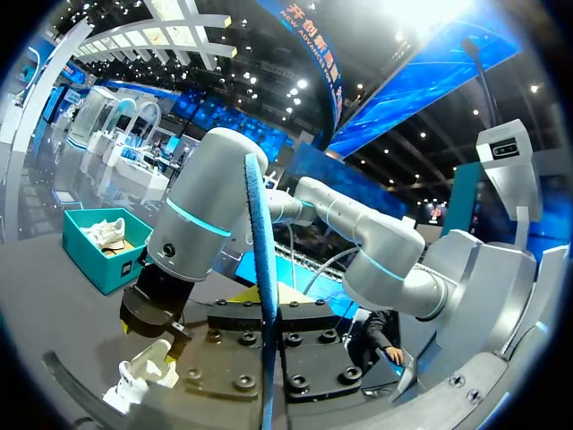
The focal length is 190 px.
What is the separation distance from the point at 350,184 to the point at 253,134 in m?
5.105

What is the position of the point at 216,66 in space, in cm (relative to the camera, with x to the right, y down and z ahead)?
(-205.0, -474.3, 447.3)

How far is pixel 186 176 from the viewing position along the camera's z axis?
7.66 inches

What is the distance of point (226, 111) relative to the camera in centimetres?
629.9

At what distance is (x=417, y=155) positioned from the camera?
4.832 meters

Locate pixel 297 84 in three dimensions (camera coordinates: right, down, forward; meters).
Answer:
(0.494, -3.622, 4.396)

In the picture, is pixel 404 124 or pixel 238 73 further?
pixel 238 73

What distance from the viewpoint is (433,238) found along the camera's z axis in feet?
18.181

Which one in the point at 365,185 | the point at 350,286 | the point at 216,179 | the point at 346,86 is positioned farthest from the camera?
the point at 346,86

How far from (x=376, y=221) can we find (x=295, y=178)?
216.5cm

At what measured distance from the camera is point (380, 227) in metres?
0.328

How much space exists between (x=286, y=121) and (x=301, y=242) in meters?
5.486

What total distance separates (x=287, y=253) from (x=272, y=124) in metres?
5.685

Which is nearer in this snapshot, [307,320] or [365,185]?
[307,320]

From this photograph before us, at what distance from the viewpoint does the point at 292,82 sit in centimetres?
440.6

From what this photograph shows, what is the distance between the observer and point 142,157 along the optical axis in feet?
14.277

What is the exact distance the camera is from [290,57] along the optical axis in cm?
348.0

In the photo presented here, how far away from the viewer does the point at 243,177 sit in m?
0.208

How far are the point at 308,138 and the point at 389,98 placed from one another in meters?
3.680

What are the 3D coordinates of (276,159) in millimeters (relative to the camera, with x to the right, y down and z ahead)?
(-133, -1921, 6410)

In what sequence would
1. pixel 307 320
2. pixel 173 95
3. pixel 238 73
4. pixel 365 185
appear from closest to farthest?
pixel 307 320
pixel 365 185
pixel 238 73
pixel 173 95

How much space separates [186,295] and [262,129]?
7.093m

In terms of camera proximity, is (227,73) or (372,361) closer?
(372,361)
